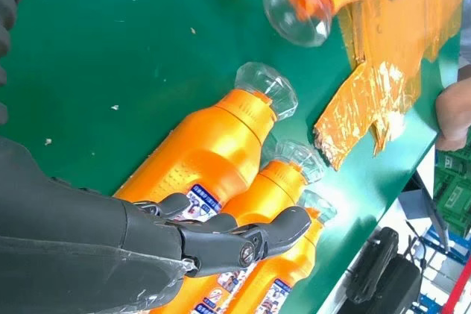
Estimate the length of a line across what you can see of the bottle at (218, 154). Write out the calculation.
True size ≈ 7.3 cm
Endpoints: (182, 121), (250, 183)
Size in the image = √((250 − 182)² + (183 − 121)²) = 92 px
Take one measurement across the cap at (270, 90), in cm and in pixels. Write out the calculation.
True size ≈ 6.1 cm
Endpoints: (241, 67), (294, 109)
Size in the image = √((294 − 241)² + (109 − 67)²) = 68 px
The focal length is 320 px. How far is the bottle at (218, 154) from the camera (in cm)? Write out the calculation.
Depth = focal length × true size ÷ size in the image = 320 × 7.3 ÷ 92 = 25.4 cm
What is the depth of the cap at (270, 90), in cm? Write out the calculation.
Depth = focal length × true size ÷ size in the image = 320 × 6.1 ÷ 68 = 28.7 cm
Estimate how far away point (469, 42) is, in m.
0.76
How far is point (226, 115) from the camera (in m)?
0.26
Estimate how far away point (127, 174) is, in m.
0.27
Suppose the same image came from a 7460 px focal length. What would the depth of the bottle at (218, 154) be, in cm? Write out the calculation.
Depth = focal length × true size ÷ size in the image = 7460 × 7.3 ÷ 92 = 591.9 cm
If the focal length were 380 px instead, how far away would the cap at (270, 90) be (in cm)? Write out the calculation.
Depth = focal length × true size ÷ size in the image = 380 × 6.1 ÷ 68 = 34.1 cm
